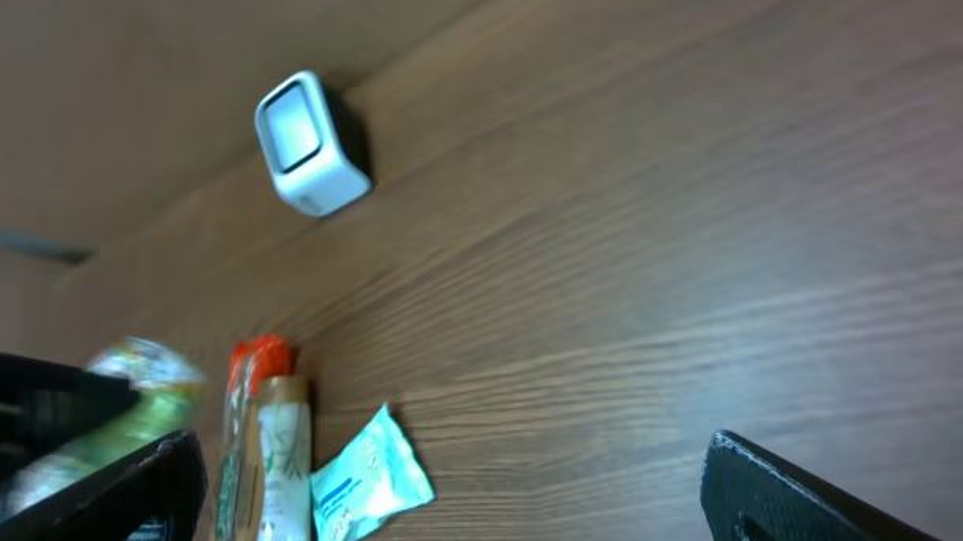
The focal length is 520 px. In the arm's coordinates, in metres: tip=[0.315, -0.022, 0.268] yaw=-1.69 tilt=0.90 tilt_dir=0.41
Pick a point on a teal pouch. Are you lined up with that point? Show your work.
Teal pouch: at (372, 484)
Going straight down, the gripper lands at: (692, 444)
Error right in the image: about -0.239 m
Error up in the image: about -0.033 m
Image right, in the arm's axes = (cos(yaw), sin(yaw)) = (cos(-1.69), sin(-1.69)) = (-0.119, -0.993)
Image up, in the arm's axes = (-sin(yaw), cos(yaw)) = (0.993, -0.119)
Move = error right * image right + error up * image up = -0.239 * (-0.119, -0.993) + (-0.033) * (0.993, -0.119) = (-0.004, 0.241) m
New position = tip + move = (0.315, -0.022) + (-0.004, 0.241) = (0.311, 0.219) m
Distance to move = sqrt((-0.004)^2 + 0.241^2) = 0.241 m
Lined up (within 0.02 m)? 0.241 >= 0.02, so no
